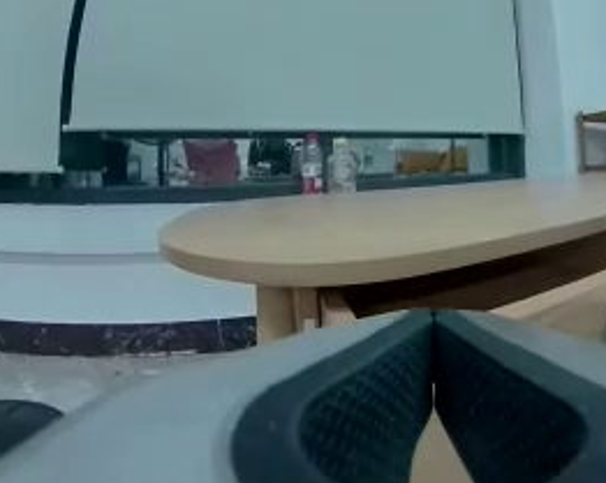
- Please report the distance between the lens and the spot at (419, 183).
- 139.8 cm
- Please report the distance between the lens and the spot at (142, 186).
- 130.6 cm
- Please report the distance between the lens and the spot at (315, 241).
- 28.4 cm
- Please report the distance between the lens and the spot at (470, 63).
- 117.8 cm
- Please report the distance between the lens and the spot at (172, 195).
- 127.8 cm
